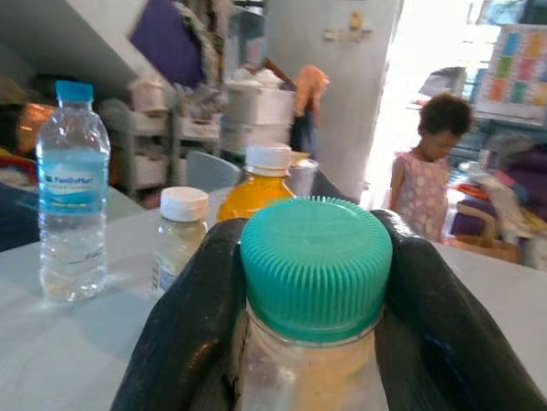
Out of the surface at (303, 223) and the surface at (59, 223), the one further from the camera is the surface at (59, 223).
From where the picture was taken, the surface at (73, 97) is about 35.2 centimeters away.
When the surface at (42, 344) and the surface at (317, 364) are compared by camera distance, the farther is the surface at (42, 344).
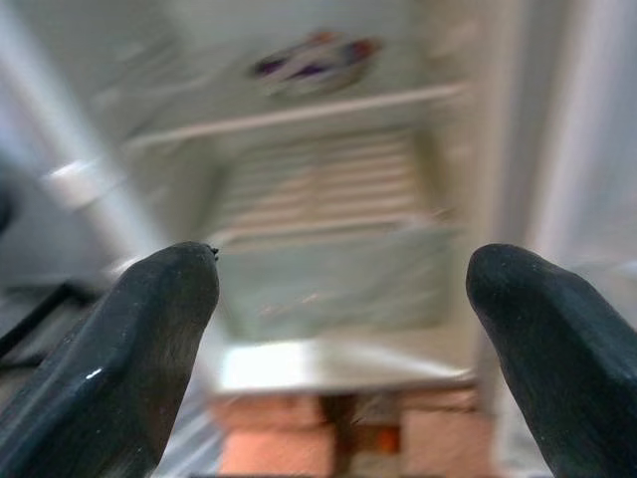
Out of the surface at (102, 107) and the surface at (391, 371), the one further from the camera is the surface at (391, 371).
From where the picture was taken, the surface at (302, 360) is about 67.7 centimeters away.
When the surface at (343, 194) and the surface at (511, 178) are compared by camera distance, the farther is the surface at (343, 194).
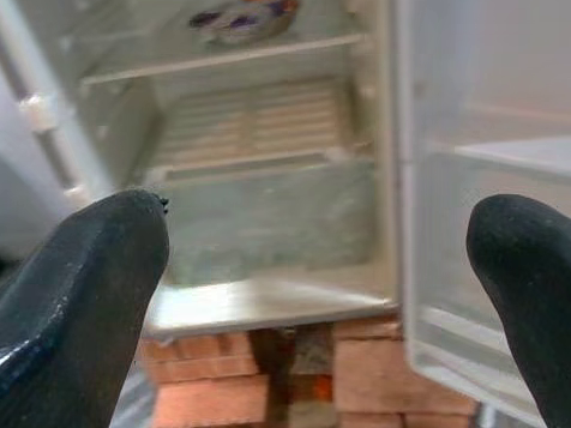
Out of the surface at (468, 40) and the surface at (288, 306), the one further from the camera is the surface at (288, 306).
From where the picture was taken, the surface at (438, 44) is about 40.7 centimeters away.
When the surface at (530, 258) and the surface at (331, 209) are compared by camera distance, the farther is the surface at (331, 209).
